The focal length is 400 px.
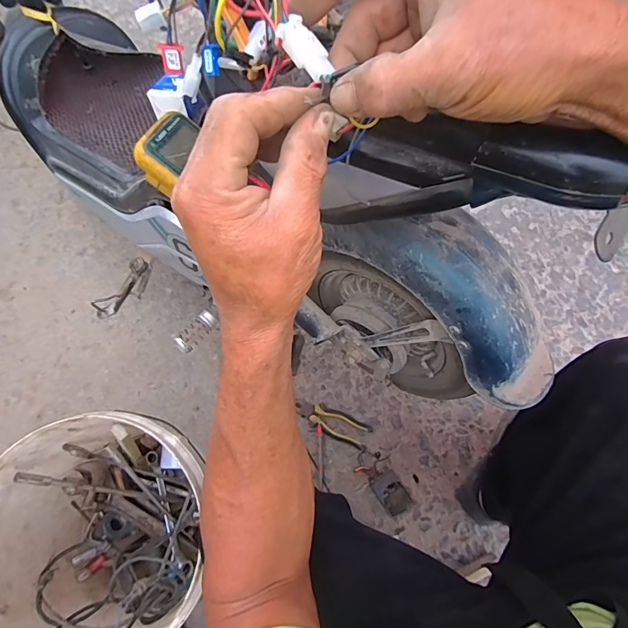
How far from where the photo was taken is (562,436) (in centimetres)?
49.7

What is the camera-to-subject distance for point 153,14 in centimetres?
30.6

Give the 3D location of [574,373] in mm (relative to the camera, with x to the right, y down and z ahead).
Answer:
(325, 74, 502)

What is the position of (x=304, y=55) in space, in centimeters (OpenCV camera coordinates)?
(-0.5, -13.0, 20.3)

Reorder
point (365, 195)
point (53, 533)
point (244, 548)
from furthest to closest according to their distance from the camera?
1. point (53, 533)
2. point (365, 195)
3. point (244, 548)

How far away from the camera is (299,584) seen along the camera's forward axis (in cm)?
31.5

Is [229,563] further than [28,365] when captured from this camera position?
No

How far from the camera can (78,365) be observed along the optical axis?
95.6 centimetres

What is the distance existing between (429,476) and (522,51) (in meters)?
0.85

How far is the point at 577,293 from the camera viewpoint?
99.6cm

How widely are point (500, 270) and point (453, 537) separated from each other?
647 millimetres

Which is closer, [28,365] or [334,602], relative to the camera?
[334,602]

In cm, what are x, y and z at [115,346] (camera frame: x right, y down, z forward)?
(-47.5, 7.8, 96.5)

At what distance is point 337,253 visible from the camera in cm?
50.8

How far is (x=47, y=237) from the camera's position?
108.7 centimetres

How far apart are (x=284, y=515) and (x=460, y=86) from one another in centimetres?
28.3

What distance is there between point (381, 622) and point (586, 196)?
413 mm

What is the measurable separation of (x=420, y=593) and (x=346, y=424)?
0.47m

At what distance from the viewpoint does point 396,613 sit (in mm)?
402

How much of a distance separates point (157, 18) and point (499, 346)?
1.440ft

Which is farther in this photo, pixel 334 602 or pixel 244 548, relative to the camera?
pixel 334 602

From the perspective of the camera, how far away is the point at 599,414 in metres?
0.46

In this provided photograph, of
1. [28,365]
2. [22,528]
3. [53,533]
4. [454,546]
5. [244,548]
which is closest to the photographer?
[244,548]
